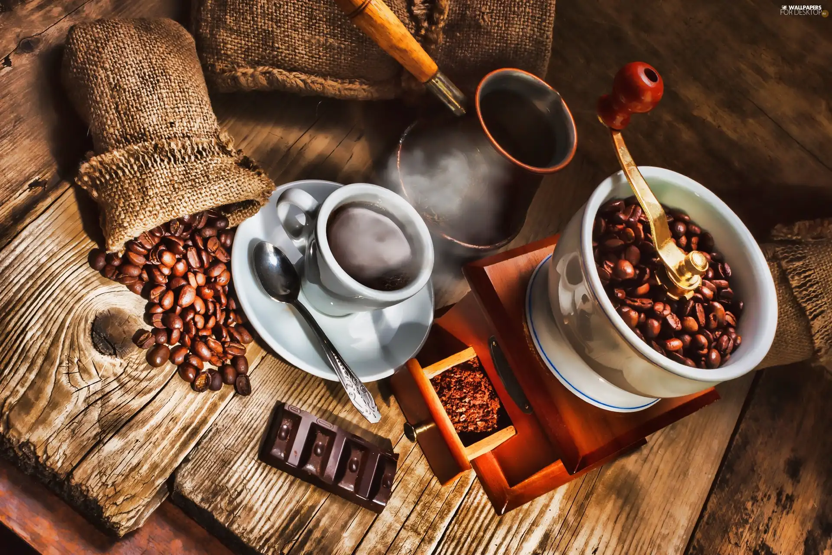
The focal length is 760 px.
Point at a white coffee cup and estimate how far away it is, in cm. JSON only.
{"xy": [323, 263], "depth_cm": 40.0}
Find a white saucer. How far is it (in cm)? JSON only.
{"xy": [346, 333], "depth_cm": 45.1}
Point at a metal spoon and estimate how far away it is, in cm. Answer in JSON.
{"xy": [287, 293], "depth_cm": 43.3}
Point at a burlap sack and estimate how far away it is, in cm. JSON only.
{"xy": [153, 129], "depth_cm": 40.6}
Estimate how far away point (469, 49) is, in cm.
47.2
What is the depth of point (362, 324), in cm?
45.7
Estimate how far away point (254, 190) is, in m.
0.43
